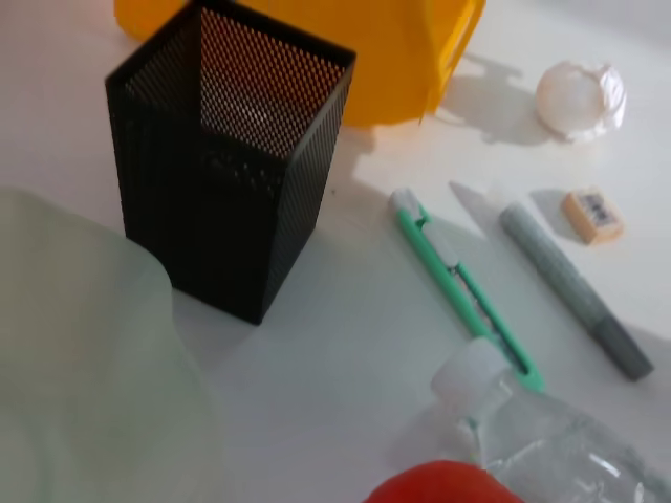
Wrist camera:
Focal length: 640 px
1. What distance separates the bottle cap at (467, 376) from the camera?
In this image, the depth of the bottle cap at (467, 376) is roughly 26.4 cm.
2. If you measured the bottle cap at (467, 376) with a tape, what would you get along its longest side?
The maximum extent of the bottle cap at (467, 376) is roughly 3.2 cm.
3. Tell me the distance between the camera and the eraser.
Along the camera's viewing axis, the eraser is 36.9 cm out.
4. gripper aperture needed for the eraser?
Measured across, the eraser comes to 3.6 cm.
5. Tell me the width of the bottle cap at (467, 376) in the real world.
Width-wise, the bottle cap at (467, 376) comes in at 1.9 cm.
6. What's the distance from my viewpoint to the pen holder?
The range from the camera to the pen holder is 30.7 cm.
7. how far away is the bottle cap at (467, 376) from the pen holder at (226, 105)
Going straight from the pen holder at (226, 105) to the bottle cap at (467, 376) covers 16.7 cm.
